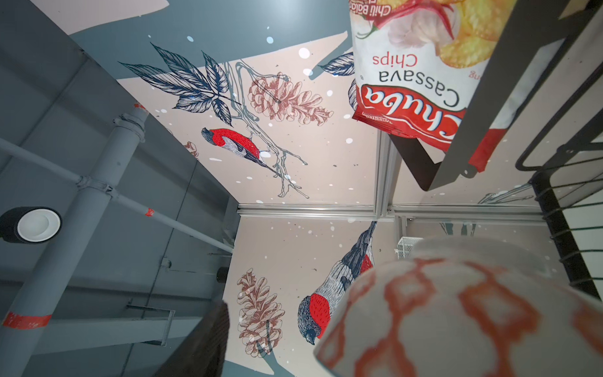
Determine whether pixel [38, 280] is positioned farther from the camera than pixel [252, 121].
Yes.
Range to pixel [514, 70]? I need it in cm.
Seen from the camera, pixel [514, 70] lies at a depth of 15.9 centimetres.
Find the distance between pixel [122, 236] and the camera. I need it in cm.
The depth of pixel [122, 236] is 232.1 centimetres.
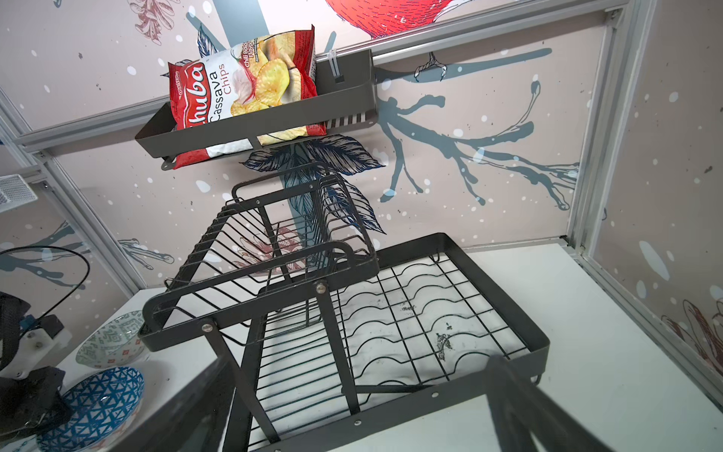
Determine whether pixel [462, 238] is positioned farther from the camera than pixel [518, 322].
Yes.
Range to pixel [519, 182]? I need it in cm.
Seen from the camera, pixel [519, 182] lies at a depth of 55.0 centimetres.
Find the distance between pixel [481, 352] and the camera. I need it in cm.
The depth of pixel [481, 352] is 37.5 centimetres.
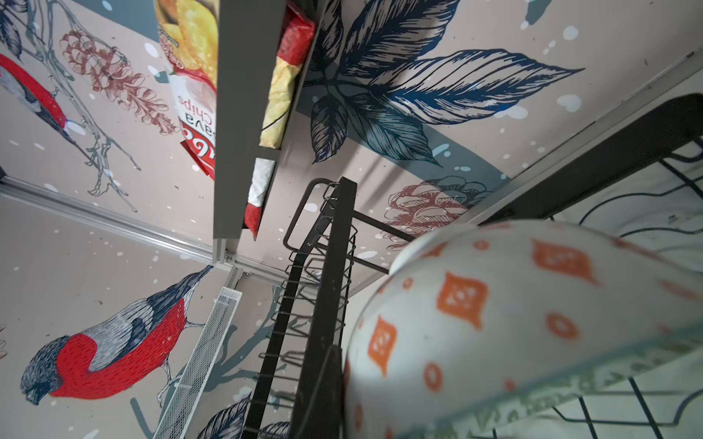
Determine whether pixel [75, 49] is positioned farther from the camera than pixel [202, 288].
No.
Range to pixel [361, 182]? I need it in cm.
Seen from the camera, pixel [361, 182] lies at a depth of 47.4 centimetres.
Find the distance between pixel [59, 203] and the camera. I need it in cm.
The depth of pixel [59, 203] is 64.3 centimetres.
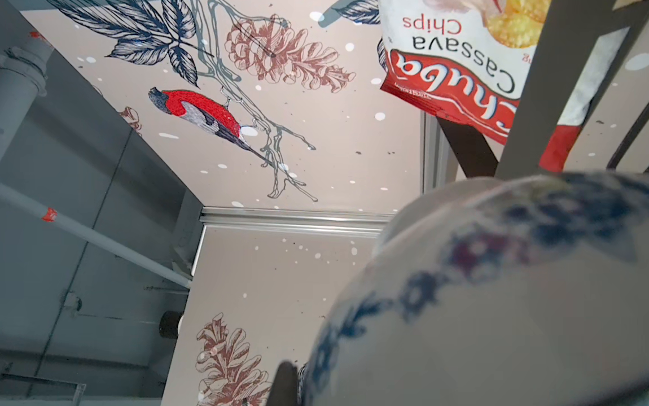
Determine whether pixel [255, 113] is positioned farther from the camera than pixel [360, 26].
Yes.
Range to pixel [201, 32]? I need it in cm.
Seen from the camera, pixel [201, 32] lies at a depth of 45.5 centimetres.
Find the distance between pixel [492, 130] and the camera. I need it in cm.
The depth of pixel [492, 130] is 31.7 centimetres.
